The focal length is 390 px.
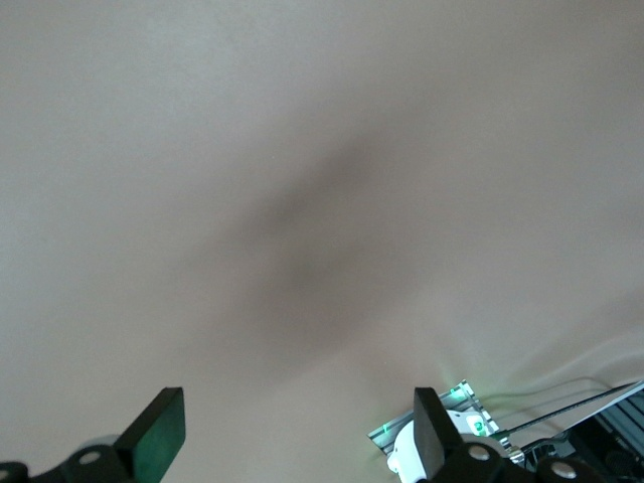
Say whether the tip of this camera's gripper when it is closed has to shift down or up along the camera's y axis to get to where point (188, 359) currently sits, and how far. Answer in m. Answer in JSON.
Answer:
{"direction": "down", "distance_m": 0.101}

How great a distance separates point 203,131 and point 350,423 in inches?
20.12

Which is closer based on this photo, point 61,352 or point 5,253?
point 5,253

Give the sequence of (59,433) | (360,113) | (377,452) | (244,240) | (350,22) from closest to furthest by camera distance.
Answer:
(350,22) < (360,113) < (244,240) < (59,433) < (377,452)

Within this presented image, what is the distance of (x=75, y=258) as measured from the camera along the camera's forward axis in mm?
475

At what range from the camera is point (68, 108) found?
40.8 centimetres

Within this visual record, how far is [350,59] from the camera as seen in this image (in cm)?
42.5

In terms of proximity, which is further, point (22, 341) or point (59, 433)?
point (59, 433)

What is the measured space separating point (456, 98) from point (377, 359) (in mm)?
387

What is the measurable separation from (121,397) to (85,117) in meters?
0.40

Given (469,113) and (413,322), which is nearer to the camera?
(469,113)

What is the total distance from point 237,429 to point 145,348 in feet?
0.68

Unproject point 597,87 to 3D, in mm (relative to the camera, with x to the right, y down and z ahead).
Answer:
(332, -194, 472)

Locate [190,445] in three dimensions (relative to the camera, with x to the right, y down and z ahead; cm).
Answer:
(-21.7, 32.2, 62.5)

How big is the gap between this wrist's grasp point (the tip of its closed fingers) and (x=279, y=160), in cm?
34.0

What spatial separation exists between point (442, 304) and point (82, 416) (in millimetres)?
559

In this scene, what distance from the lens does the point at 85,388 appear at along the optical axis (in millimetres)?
554

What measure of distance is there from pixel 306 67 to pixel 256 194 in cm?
15.4

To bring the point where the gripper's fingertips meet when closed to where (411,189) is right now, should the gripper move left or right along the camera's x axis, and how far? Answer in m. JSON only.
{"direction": "right", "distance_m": 0.120}

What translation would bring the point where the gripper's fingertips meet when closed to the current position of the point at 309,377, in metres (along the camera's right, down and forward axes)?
(-0.014, 0.141, 0.436)

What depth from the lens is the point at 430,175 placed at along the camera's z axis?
0.49 m

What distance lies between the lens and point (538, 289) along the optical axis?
23.16 inches

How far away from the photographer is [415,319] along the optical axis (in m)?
0.58

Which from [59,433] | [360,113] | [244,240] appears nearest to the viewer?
[360,113]

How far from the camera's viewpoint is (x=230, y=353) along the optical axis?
0.56 metres

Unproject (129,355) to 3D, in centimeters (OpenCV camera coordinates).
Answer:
(-27.4, 15.4, 54.2)

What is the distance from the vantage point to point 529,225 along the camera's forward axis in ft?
1.77
